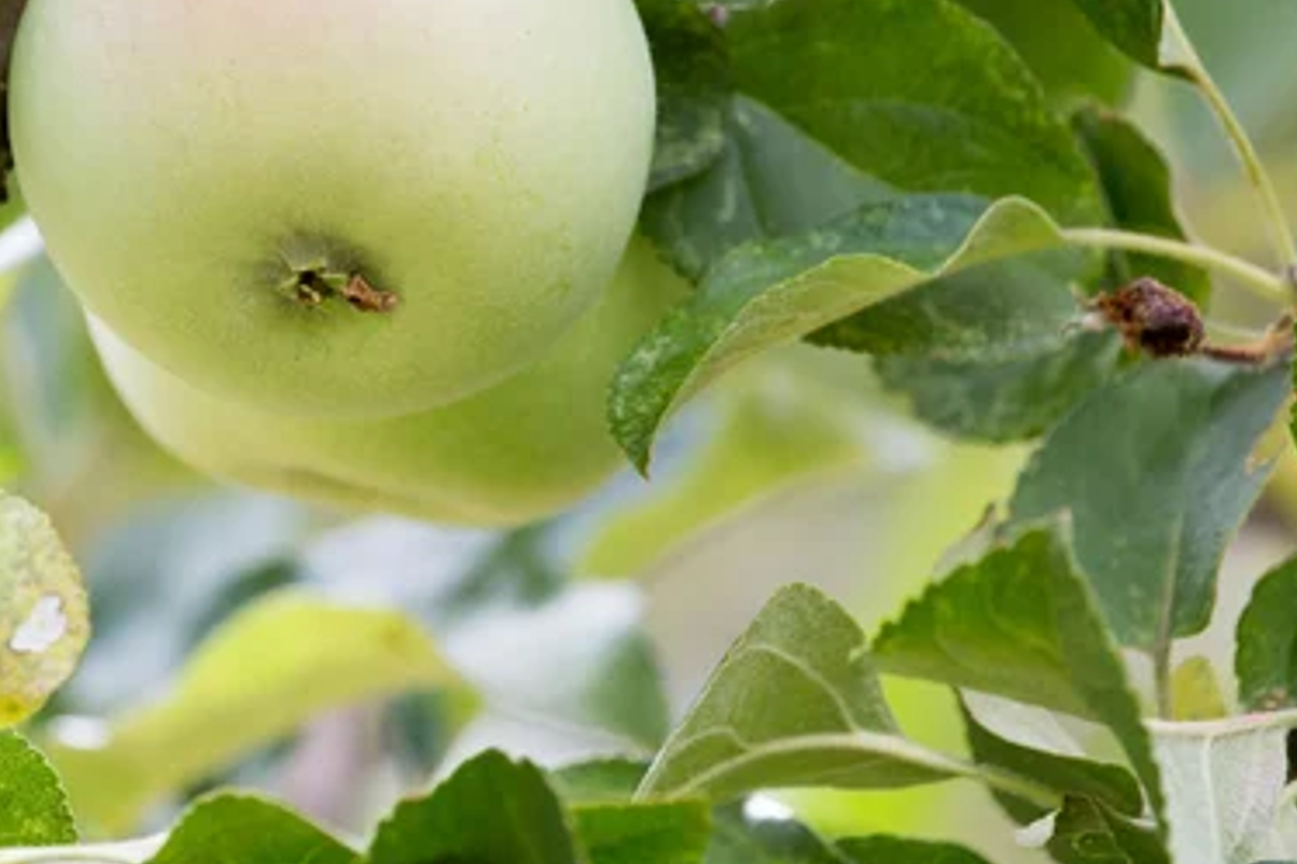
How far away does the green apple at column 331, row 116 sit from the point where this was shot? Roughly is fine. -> 46 cm
